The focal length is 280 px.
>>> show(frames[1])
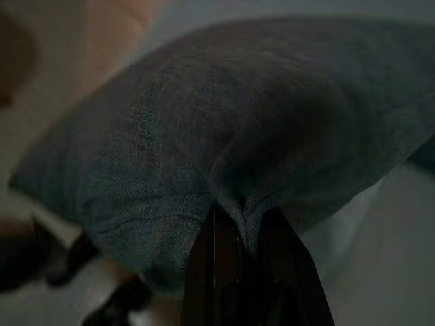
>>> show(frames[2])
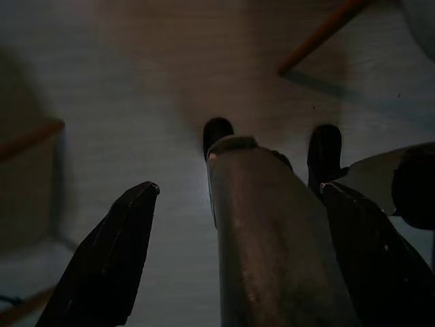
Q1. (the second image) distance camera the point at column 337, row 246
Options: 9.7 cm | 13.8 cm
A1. 9.7 cm

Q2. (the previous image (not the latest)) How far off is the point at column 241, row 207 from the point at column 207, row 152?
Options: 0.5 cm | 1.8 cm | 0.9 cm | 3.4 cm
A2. 3.4 cm

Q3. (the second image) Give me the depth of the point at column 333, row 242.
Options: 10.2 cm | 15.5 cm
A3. 10.2 cm

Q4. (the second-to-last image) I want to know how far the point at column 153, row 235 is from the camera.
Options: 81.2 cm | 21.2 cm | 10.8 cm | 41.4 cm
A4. 10.8 cm

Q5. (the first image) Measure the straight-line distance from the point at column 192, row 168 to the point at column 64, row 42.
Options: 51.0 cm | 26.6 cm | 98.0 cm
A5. 98.0 cm

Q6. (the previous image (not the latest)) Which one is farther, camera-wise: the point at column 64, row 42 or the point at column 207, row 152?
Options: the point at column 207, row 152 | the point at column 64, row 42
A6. the point at column 64, row 42

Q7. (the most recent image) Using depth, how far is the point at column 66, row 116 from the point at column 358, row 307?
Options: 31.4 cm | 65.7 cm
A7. 65.7 cm

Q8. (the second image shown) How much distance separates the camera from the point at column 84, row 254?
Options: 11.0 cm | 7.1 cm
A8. 7.1 cm

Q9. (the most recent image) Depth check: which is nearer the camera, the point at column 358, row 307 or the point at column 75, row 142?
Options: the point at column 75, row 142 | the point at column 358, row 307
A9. the point at column 358, row 307

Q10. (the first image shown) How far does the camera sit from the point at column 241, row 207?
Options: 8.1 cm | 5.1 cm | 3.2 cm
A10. 8.1 cm

